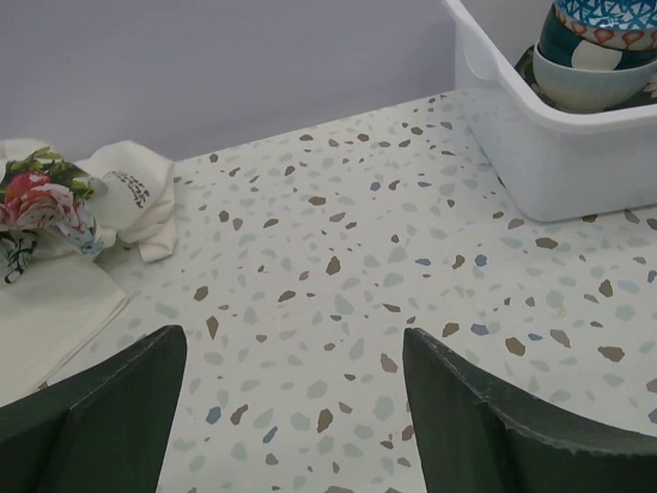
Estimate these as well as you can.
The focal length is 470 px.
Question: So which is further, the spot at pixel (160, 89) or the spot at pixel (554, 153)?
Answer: the spot at pixel (160, 89)

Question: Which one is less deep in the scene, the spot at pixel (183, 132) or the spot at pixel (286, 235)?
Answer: the spot at pixel (286, 235)

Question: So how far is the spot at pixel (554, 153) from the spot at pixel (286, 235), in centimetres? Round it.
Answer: around 28 centimetres

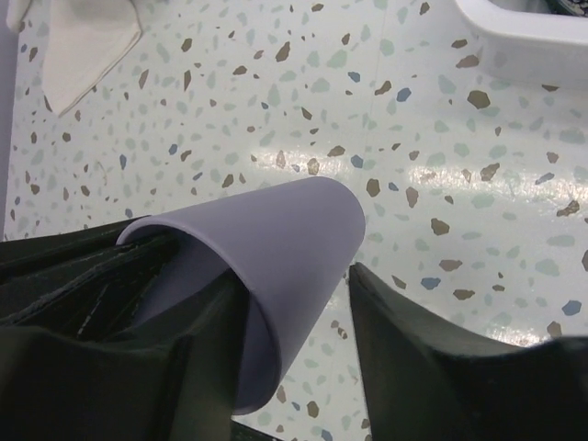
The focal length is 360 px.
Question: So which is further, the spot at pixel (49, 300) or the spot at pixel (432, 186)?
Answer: the spot at pixel (432, 186)

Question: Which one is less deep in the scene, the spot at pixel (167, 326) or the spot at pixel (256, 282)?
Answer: the spot at pixel (167, 326)

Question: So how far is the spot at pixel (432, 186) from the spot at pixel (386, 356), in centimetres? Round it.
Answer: around 31 centimetres

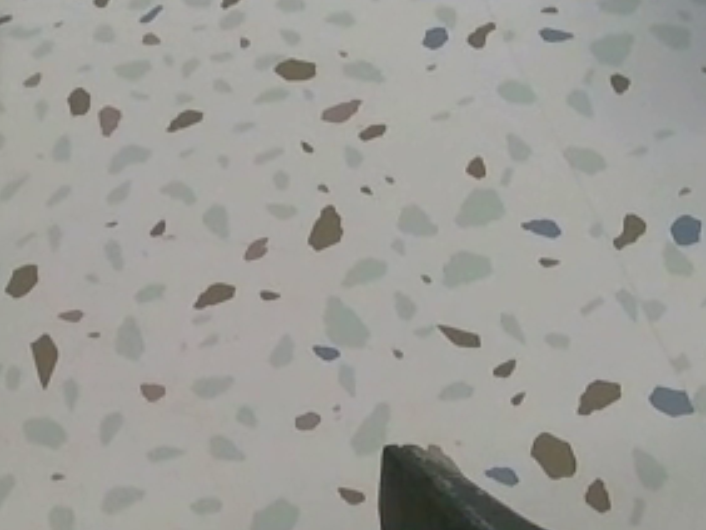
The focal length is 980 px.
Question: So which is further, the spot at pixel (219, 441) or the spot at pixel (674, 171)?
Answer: the spot at pixel (674, 171)

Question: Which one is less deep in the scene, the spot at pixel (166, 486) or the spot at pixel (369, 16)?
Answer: the spot at pixel (166, 486)

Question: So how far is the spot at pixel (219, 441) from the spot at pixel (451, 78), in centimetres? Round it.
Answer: around 22 centimetres

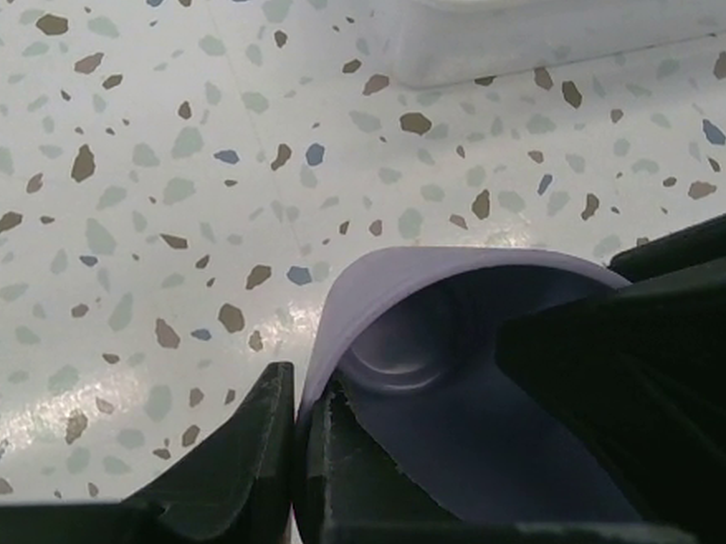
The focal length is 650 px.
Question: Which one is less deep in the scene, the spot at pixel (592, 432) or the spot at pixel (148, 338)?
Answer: the spot at pixel (592, 432)

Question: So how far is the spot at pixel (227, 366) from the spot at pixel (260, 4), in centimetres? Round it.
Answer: around 25 centimetres

